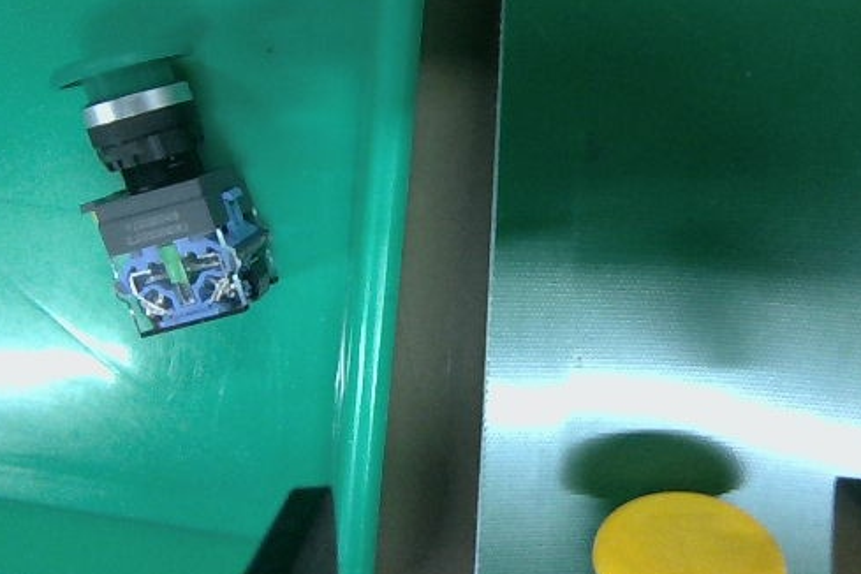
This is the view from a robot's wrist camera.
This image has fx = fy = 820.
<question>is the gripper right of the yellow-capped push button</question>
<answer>No.</answer>
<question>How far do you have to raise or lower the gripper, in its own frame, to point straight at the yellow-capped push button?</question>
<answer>About 17 mm down.</answer>
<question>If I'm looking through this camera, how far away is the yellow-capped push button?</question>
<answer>The camera is 168 mm from the yellow-capped push button.</answer>
